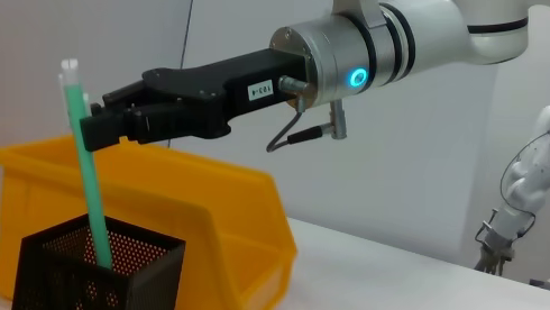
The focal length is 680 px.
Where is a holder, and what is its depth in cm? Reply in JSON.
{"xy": [95, 298], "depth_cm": 36.8}
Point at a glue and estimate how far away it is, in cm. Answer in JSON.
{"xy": [85, 163], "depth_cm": 39.0}
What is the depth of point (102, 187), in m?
0.488
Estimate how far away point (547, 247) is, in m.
2.550
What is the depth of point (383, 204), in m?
0.871
